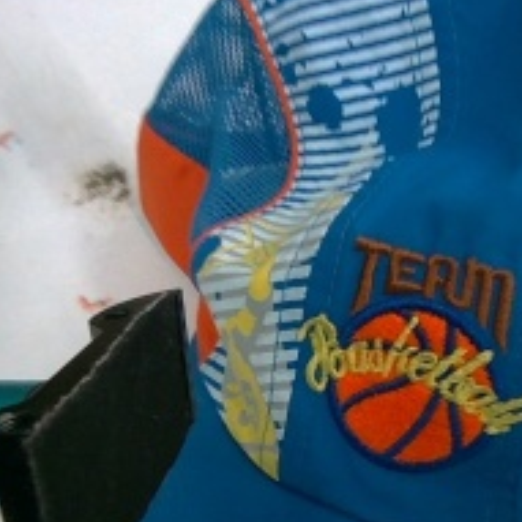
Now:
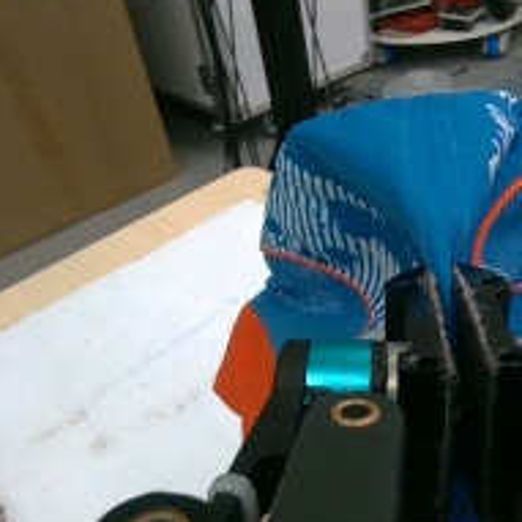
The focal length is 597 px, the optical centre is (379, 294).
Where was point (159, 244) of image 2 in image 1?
out of view
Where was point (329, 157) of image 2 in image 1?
moved
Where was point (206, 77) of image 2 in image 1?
out of view
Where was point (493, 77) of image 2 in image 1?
out of view
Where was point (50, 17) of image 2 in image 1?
out of view
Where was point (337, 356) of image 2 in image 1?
moved
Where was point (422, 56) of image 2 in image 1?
out of view
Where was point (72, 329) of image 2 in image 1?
out of view
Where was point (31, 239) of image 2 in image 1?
out of view
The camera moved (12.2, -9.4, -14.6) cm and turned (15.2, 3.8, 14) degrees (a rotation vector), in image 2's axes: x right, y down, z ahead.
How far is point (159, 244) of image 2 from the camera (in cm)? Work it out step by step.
Match in image 1: out of view, so can't triangulate
Estimated depth ≈ 60.6 cm
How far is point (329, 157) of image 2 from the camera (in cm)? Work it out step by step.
Match in image 1: it moved, so can't triangulate
Estimated depth ≈ 16.1 cm
